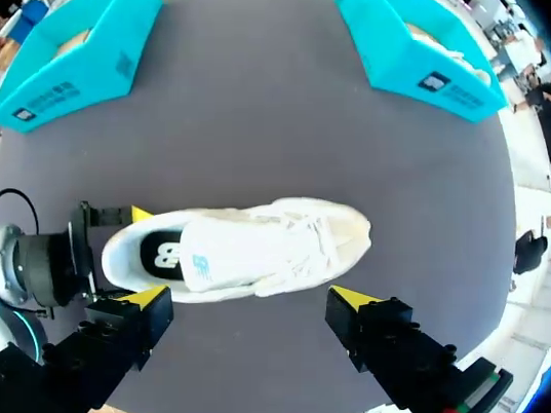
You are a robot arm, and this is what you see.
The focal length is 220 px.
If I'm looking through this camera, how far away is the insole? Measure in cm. 23.1
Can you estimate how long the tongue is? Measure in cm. 9.3
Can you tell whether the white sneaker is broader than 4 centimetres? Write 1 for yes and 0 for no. 1
